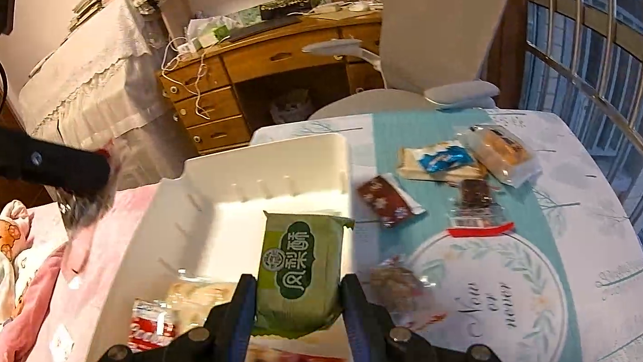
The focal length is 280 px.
**Question:** If a crop box centered on the green snack pack at pixel (299, 264) were slid until it was centered on the brown bar, would it slide left or right?
**Answer:** right

**Question:** Is it wrong to say the blue-and-white pack at pixel (438, 162) isn't to the right of the green snack pack at pixel (299, 264)?
**Answer:** yes

**Question:** If the camera were focused on the green snack pack at pixel (299, 264), would switching to the blue-and-white pack at pixel (438, 162) mean focusing farther away?
**Answer:** yes

**Question:** Swinging the camera to the left, is the brown bar lost from view later or earlier than the middle of the current shot?
**Answer:** earlier

**Question:** Under the rule 'ignore the green snack pack at pixel (299, 264) unless it is the nearer of it and the blue-and-white pack at pixel (438, 162) to the lens', is the green snack pack at pixel (299, 264) ignored?
**Answer:** no

